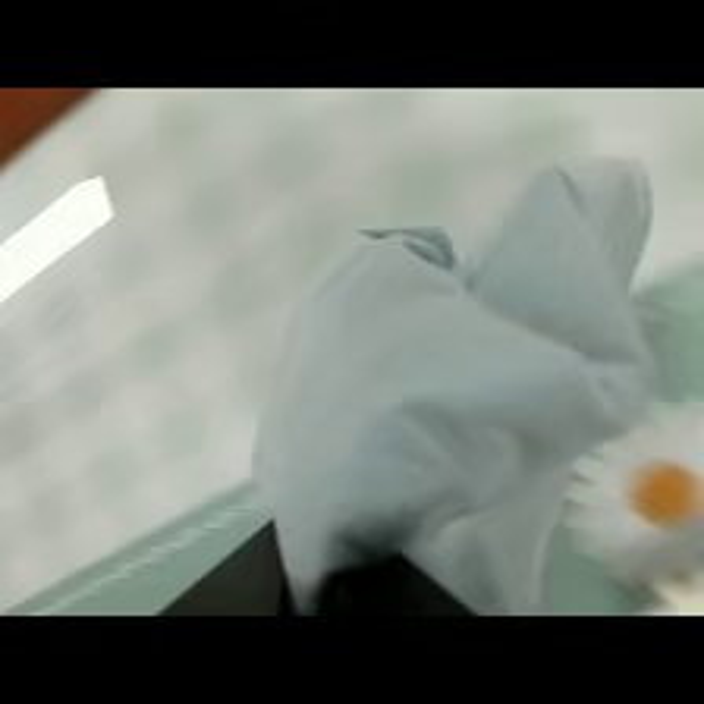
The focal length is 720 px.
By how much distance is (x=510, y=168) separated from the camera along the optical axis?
47.6 centimetres

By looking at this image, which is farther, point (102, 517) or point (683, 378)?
point (102, 517)

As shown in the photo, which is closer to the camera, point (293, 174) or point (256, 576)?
point (256, 576)

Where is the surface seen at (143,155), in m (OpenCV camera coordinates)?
(-0.136, -0.198, 0.604)

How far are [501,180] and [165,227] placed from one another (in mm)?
271

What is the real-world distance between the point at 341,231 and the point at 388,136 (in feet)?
0.241

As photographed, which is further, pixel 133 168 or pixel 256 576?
pixel 133 168

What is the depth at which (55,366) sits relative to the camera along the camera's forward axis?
64.1 cm

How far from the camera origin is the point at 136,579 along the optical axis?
1.980 feet

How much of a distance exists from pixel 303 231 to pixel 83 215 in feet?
0.701

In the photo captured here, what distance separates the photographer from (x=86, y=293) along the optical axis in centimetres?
62.7

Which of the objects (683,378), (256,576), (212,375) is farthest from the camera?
(212,375)

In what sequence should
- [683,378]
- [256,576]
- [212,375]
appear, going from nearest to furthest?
1. [256,576]
2. [683,378]
3. [212,375]

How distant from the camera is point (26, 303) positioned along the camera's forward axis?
65.5 centimetres

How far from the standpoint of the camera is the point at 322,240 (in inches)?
21.05

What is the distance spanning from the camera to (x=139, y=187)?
60.5cm

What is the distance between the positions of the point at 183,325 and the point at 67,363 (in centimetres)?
12.5

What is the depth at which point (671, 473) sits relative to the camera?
43.4 cm

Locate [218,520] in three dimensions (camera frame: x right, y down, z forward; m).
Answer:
(-0.069, 0.101, 0.569)

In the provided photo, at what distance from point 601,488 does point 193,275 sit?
1.123 feet

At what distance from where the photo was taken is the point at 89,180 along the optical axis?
0.625m

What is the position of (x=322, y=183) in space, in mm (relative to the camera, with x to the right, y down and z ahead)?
(12, -155, 536)

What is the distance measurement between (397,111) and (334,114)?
0.049 m
